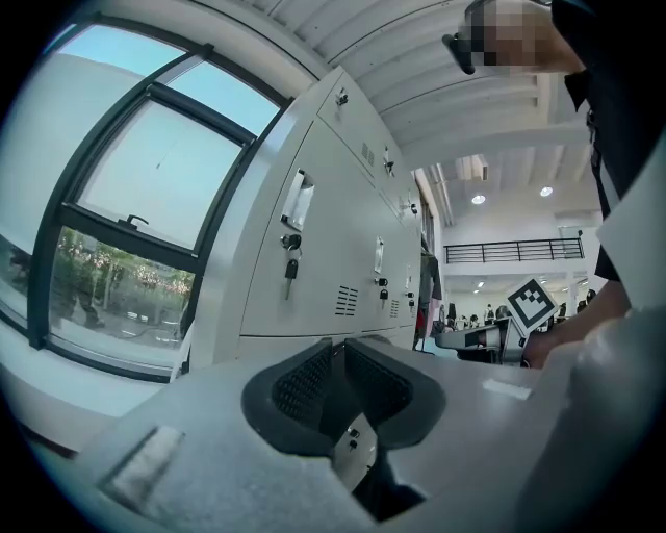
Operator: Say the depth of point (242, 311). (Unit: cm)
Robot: ~17.1cm
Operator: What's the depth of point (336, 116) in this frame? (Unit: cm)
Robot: ~32.2cm
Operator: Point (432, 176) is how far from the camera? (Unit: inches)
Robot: ~160.4in
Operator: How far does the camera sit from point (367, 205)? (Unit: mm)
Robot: ~405mm
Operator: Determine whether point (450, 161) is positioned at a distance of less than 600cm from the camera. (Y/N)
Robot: Y
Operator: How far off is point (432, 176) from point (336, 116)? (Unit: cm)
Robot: ~533.4cm
